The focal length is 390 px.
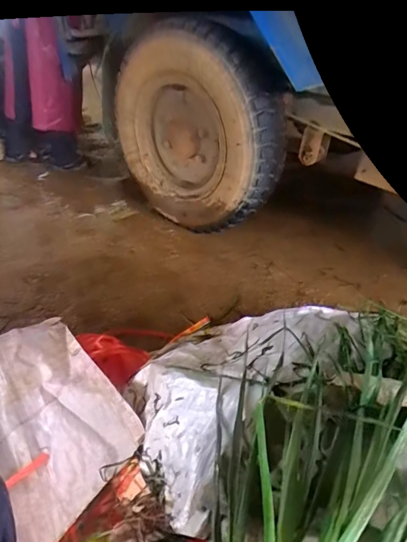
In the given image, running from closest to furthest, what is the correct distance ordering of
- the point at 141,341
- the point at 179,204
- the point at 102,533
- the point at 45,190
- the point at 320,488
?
the point at 320,488, the point at 102,533, the point at 141,341, the point at 179,204, the point at 45,190

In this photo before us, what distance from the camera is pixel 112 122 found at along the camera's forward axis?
4.914 ft

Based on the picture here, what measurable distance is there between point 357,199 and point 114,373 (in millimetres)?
1228

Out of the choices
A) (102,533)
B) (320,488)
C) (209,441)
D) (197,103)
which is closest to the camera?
(320,488)

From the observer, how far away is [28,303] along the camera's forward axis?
115.9 cm

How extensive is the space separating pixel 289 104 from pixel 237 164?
0.25 meters

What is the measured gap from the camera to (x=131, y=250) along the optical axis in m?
1.34

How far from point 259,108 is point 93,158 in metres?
1.08

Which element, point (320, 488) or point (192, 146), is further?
point (192, 146)

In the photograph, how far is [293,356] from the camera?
2.107 feet

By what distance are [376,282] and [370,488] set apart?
3.218 feet

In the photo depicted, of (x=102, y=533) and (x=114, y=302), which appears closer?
(x=102, y=533)

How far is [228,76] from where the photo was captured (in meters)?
1.11

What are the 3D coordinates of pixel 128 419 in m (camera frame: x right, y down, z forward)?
(-0.135, 0.267, 0.697)

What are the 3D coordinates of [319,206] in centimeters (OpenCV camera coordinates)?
(47.9, -26.8, 160.6)

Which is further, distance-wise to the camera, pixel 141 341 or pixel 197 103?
pixel 197 103

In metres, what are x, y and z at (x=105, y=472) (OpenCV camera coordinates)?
(-0.163, 0.335, 0.643)

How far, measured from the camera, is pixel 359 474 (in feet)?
1.26

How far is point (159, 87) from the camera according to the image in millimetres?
1386

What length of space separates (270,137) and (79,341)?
0.77 metres

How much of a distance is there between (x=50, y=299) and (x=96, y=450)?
1.891ft

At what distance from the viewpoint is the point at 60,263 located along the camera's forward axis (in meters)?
1.29

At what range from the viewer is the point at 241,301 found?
1173mm
